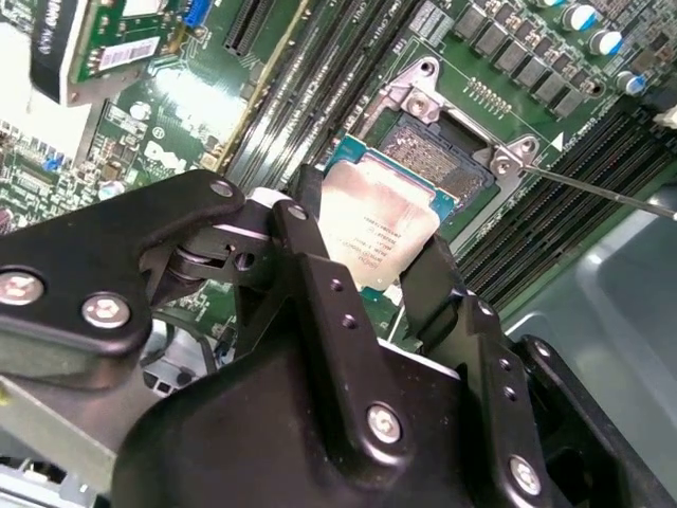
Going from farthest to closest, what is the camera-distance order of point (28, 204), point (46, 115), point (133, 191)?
point (28, 204)
point (46, 115)
point (133, 191)

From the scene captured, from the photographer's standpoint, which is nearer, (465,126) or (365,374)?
(365,374)

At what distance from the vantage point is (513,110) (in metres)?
0.17

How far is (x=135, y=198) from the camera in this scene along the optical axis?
8.5 centimetres

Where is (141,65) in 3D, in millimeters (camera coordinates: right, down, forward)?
(-70, -67, 149)

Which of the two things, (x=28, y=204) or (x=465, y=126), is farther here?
(x=28, y=204)

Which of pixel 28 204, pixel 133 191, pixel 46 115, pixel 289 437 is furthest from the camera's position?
pixel 28 204

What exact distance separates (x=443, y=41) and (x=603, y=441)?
0.470ft

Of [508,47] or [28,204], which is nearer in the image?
[508,47]

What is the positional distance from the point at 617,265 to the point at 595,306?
23 millimetres

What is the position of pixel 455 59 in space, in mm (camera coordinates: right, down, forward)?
(47, -76, 165)

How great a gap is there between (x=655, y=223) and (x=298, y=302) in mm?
185

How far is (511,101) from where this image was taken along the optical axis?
6.77 inches

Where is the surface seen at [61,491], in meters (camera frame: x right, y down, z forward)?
(-0.140, 0.122, 0.212)

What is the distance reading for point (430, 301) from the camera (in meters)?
0.13

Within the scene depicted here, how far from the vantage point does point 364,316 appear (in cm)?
8.2

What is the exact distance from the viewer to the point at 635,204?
0.13m

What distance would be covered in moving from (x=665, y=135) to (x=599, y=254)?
6.2 cm

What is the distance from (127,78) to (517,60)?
143mm

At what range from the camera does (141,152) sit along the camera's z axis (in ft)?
0.64

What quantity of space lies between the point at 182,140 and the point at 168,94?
0.066 ft

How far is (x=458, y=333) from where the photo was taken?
0.363 feet

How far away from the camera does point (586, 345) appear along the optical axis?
0.18m
